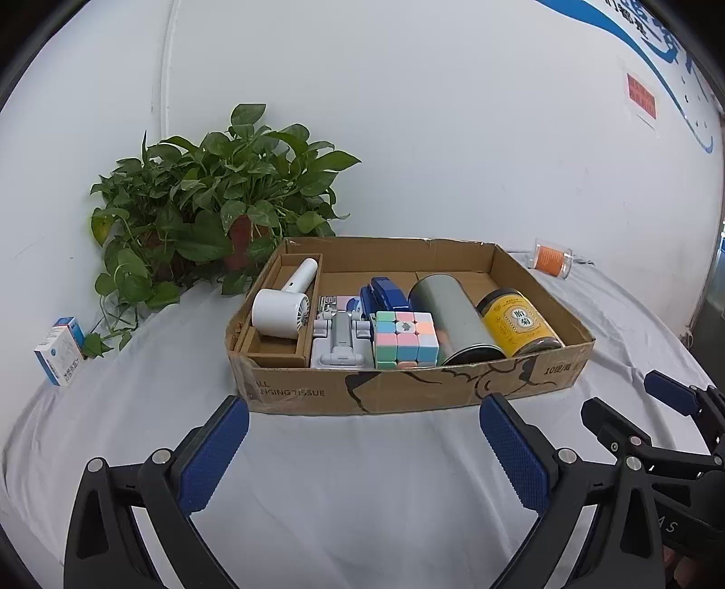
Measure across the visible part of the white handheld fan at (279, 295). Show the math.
True size ≈ 5.9 cm
Opposite edges: (259, 291), (309, 301)
Size in pixels = √((309 - 259)² + (301 - 291)²) = 51 px
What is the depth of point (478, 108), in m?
0.518
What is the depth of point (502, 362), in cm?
23.8
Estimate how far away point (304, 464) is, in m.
0.219
